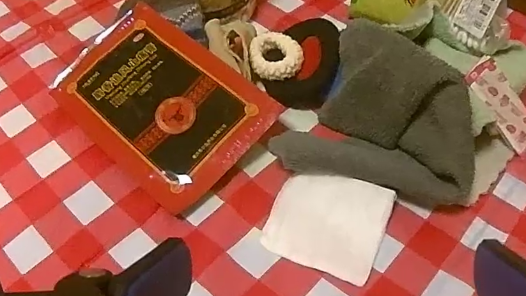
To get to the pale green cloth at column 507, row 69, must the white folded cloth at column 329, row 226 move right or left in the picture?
right
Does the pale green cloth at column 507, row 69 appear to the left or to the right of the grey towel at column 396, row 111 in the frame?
right
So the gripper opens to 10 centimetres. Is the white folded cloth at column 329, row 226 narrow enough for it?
yes
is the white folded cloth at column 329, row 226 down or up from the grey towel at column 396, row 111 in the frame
down
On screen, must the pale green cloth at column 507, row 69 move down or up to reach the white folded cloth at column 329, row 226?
down
